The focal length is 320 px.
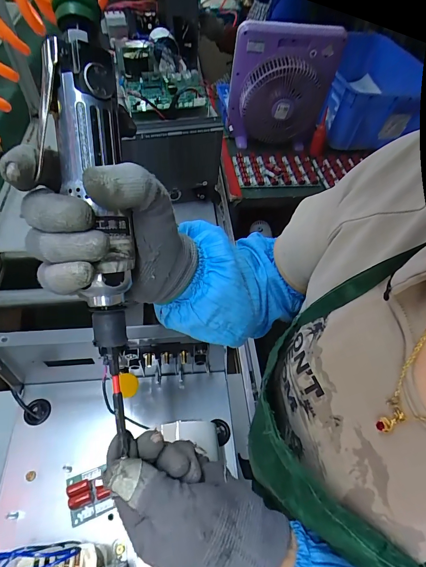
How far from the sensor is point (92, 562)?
0.267 meters

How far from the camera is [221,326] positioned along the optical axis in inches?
11.39

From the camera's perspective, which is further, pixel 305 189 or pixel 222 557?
pixel 305 189

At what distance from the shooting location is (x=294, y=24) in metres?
0.816

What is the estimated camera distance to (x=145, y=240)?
0.212 metres

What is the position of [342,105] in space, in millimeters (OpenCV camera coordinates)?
(420, -579, 1039)

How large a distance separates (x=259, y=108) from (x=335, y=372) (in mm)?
953

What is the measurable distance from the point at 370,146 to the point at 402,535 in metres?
1.164

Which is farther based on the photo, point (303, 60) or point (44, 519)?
point (303, 60)

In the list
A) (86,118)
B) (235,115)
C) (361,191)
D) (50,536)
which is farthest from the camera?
(235,115)

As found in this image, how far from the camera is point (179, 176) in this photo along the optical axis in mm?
885

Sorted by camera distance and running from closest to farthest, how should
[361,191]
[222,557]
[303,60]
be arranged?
[222,557], [361,191], [303,60]

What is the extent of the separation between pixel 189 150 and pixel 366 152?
61.7 centimetres

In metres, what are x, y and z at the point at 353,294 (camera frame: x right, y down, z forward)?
(0.106, 0.008, 0.242)

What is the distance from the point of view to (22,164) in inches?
6.65

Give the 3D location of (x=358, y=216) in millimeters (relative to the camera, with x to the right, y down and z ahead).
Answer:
(115, -53, 252)

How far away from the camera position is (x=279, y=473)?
275 mm

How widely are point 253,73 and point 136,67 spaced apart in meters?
0.337

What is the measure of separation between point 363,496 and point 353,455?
0.023m

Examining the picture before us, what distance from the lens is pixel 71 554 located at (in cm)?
26.4

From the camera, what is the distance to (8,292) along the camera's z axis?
77.1cm

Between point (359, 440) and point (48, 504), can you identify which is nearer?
point (359, 440)

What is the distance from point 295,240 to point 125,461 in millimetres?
249
